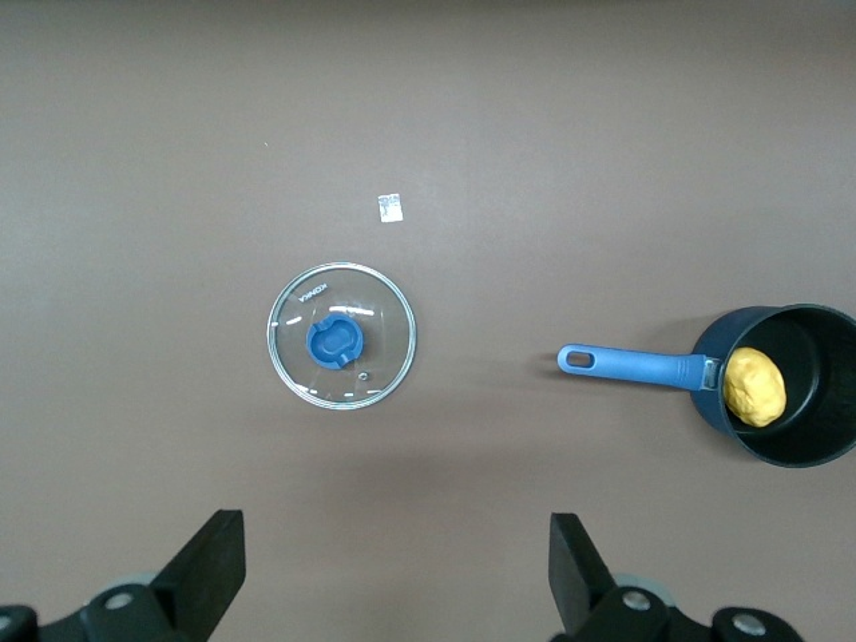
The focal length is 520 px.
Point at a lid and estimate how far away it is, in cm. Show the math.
Location: (341, 336)
Edges: (289, 283), (393, 387)
Span in the image = √((393 − 289)² + (387 − 283)²) = 147 px
True span ≈ 17.0 cm
Distance from the camera = focal length × true span ÷ span in the image = 520 × 17.0 ÷ 147 = 60.1 cm
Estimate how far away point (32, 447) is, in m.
0.619
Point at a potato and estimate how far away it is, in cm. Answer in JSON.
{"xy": [756, 385], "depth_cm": 54.9}
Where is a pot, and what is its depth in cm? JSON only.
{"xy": [816, 448], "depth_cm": 55.0}
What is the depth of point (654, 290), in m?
0.597
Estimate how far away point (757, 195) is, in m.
0.587
